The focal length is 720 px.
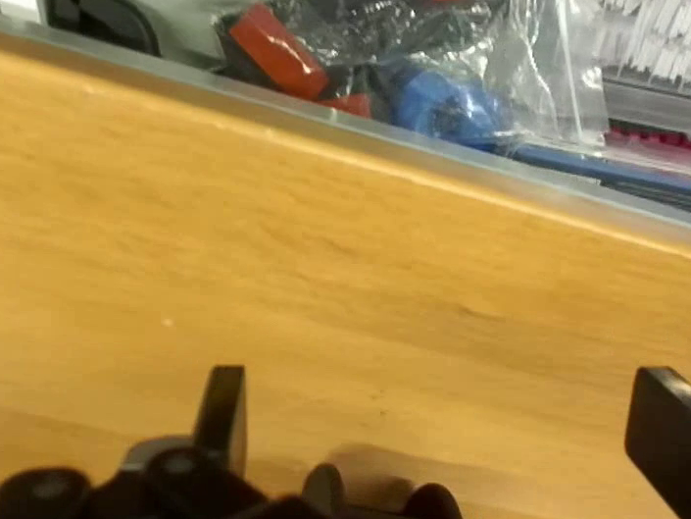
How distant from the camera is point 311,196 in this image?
0.219 m

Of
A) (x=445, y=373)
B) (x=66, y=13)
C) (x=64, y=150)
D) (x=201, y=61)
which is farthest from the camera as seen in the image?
(x=201, y=61)

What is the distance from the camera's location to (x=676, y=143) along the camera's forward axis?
357 mm

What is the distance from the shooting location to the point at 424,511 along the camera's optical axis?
24.1 centimetres

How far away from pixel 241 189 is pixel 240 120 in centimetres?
2.0

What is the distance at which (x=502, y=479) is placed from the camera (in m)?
0.270

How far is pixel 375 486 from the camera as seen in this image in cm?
26.5

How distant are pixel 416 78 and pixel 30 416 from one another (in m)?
0.207

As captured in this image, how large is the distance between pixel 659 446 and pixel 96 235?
0.530ft

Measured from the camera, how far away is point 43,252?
0.709ft

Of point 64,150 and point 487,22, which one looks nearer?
point 64,150

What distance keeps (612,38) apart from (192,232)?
218mm

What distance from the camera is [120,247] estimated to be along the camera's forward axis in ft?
0.716

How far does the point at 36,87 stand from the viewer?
0.198 m

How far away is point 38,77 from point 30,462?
133mm

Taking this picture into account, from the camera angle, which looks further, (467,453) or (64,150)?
(467,453)

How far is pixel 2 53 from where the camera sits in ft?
0.647

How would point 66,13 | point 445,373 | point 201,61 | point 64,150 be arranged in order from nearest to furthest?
point 64,150 < point 445,373 < point 66,13 < point 201,61

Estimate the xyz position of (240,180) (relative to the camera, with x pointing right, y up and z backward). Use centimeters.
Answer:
(-3.2, 2.4, -21.5)

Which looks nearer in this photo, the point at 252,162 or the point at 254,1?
the point at 252,162

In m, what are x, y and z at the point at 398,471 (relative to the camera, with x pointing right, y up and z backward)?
(0.019, -0.078, -0.264)

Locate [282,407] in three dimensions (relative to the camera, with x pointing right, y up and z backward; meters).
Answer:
(-0.022, -0.052, -0.247)
